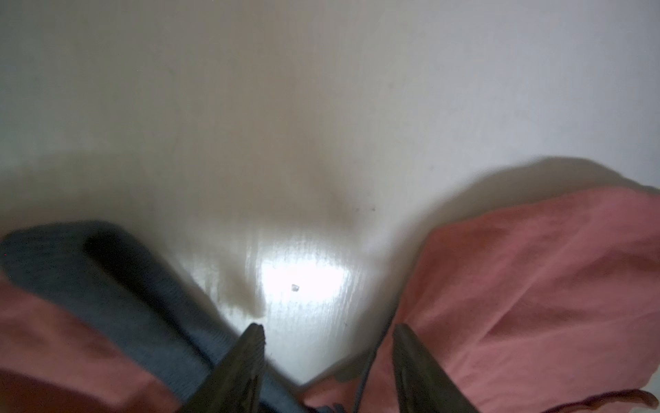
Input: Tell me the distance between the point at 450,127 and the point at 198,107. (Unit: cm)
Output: 9.5 centimetres
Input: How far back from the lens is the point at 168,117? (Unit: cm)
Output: 7.2 centimetres
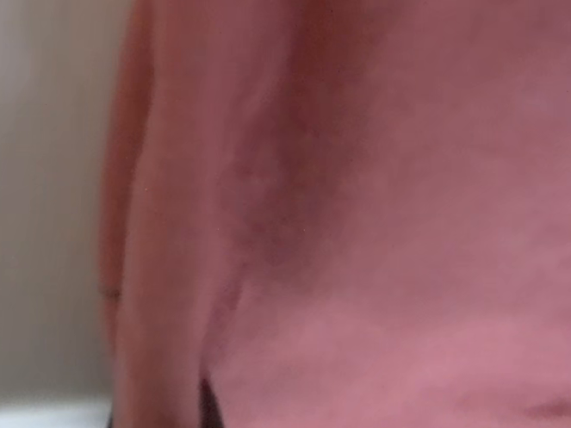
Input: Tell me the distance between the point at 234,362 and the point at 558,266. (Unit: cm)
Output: 5.3 centimetres
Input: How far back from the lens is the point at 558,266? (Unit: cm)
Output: 10.4 centimetres
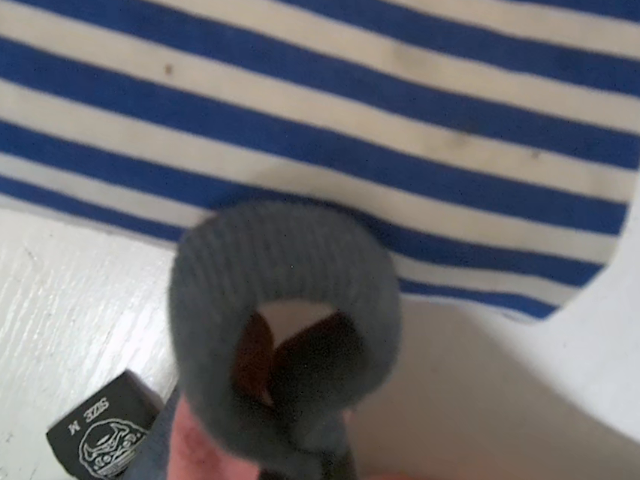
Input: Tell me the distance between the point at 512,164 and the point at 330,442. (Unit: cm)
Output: 5.2 centimetres
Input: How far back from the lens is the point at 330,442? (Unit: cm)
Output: 8.9 centimetres
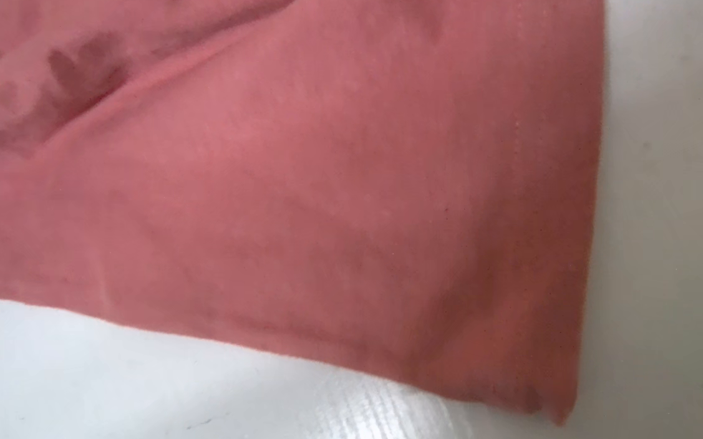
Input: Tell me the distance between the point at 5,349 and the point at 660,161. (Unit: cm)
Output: 23.8 centimetres
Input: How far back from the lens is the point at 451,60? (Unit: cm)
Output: 11.9 centimetres
